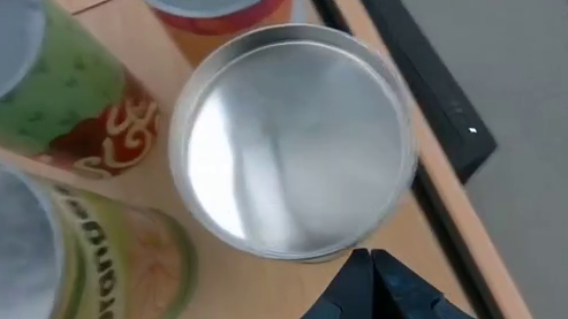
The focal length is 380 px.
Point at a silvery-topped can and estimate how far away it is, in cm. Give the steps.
Pixel: (294, 145)
Endpoints: (169, 142), (415, 142)
Span in the image = 415 - 169 = 246 px
Actual span ≈ 7.1 cm
Distance from the camera = focal length × actual span / span in the image = 380 × 7.1 / 246 = 11.0 cm
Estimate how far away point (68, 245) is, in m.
0.106
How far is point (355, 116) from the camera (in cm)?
11.2
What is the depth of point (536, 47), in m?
1.234
